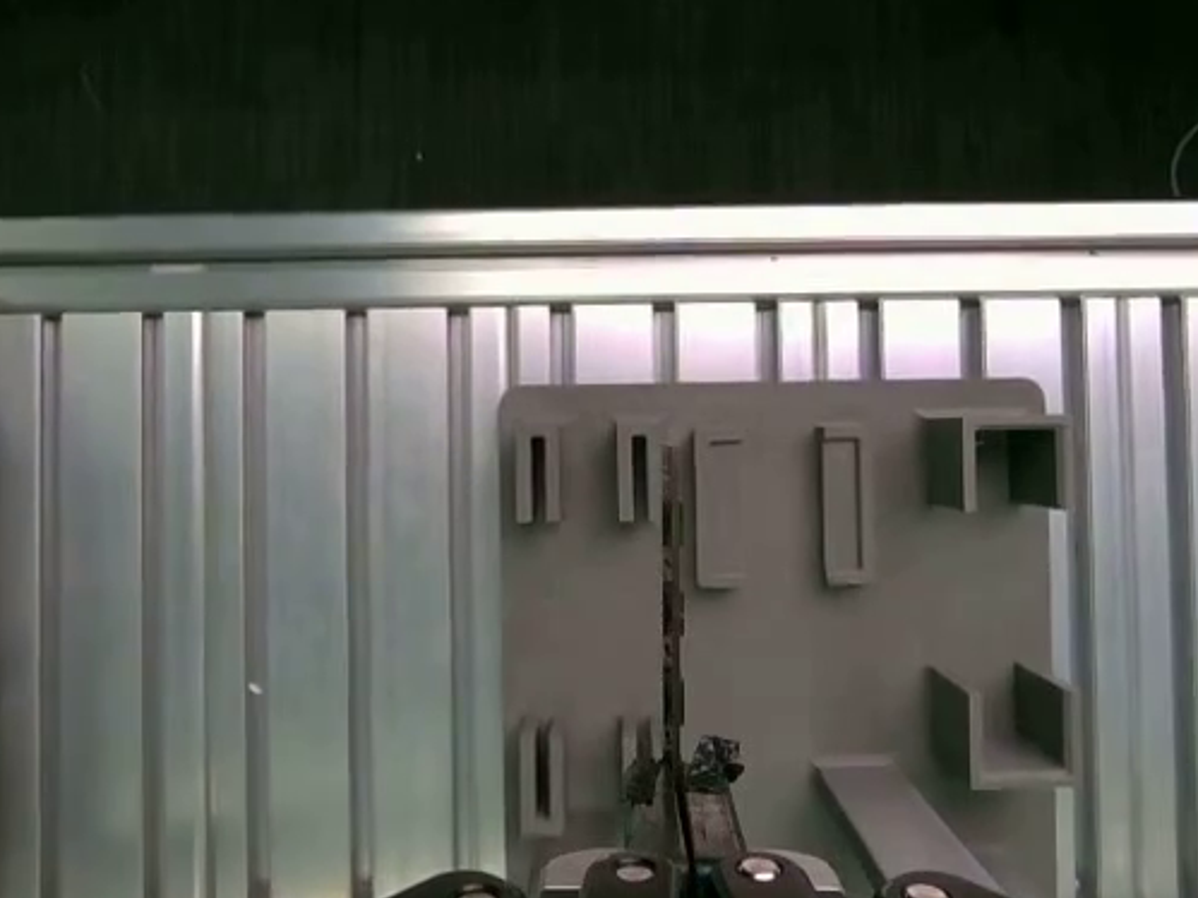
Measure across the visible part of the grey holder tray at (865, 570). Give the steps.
Real span ≈ 20.4 cm
Edges: (506, 646), (1049, 640)
Span in the image = √((1049 - 506)² + (646 - 640)²) = 543 px
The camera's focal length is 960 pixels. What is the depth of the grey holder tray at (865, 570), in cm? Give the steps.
Distance from the camera = focal length × real span / span in the image = 960 × 20.4 / 543 = 36.1 cm
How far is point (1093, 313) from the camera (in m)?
0.37
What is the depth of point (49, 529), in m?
0.36
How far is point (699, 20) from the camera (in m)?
1.18
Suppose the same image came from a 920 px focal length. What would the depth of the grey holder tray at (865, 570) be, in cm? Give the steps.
Distance from the camera = focal length × real span / span in the image = 920 × 20.4 / 543 = 34.6 cm
